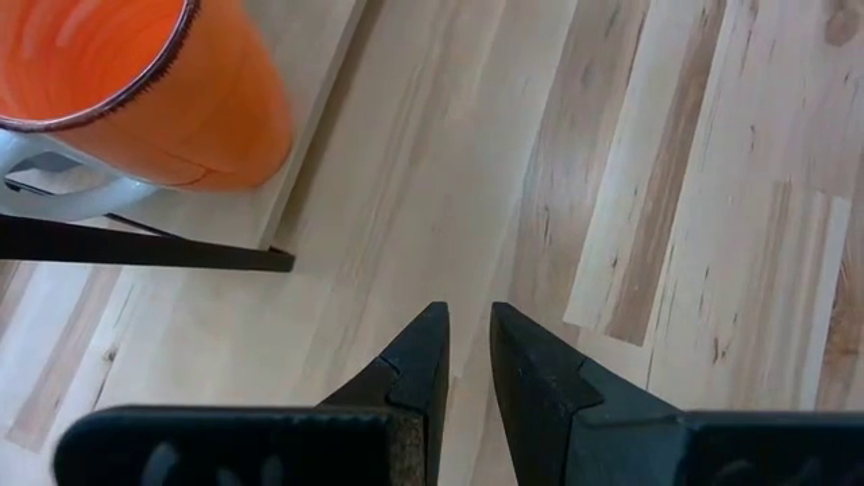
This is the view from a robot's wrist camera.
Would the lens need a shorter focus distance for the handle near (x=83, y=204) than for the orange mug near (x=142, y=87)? No
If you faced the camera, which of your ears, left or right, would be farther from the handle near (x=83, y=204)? Left
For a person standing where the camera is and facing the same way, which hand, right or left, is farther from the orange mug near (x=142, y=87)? Right
